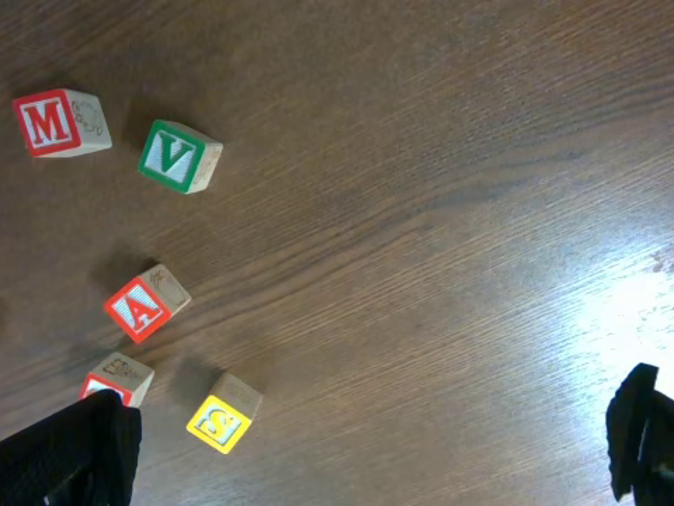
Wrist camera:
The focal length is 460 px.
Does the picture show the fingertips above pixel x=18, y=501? Yes
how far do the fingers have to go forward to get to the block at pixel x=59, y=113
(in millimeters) 172 millimeters
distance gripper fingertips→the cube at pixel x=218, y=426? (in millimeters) 210 millimeters
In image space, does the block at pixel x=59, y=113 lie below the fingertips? No
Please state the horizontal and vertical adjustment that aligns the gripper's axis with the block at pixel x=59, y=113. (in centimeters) Left by 15.3 centimeters and up by 3.9 centimeters
